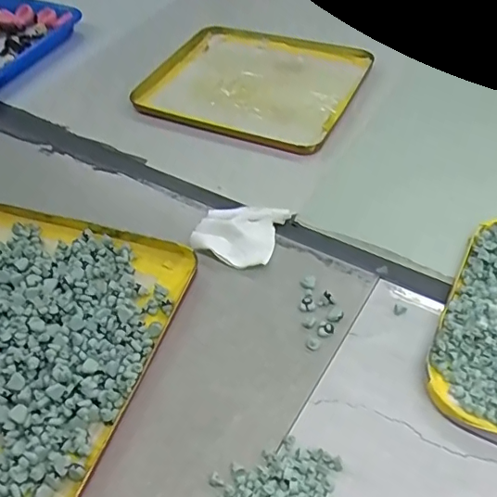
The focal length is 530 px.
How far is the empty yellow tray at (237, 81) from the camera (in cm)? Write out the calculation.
Edge pixels: (147, 75), (346, 109)
True size ≈ 24.4 cm
Size in the image = sqrt((346 - 147)^2 + (109 - 75)^2) = 202 px
Distance = focal length * true size / size in the image = 530 * 24.4 / 202 = 64.0 cm
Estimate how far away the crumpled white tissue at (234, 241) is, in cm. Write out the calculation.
Edge pixels: (189, 244), (291, 213)
True size ≈ 9.7 cm
Size in the image = sqrt((291 - 189)^2 + (244 - 213)^2) = 107 px
Distance = focal length * true size / size in the image = 530 * 9.7 / 107 = 48.0 cm
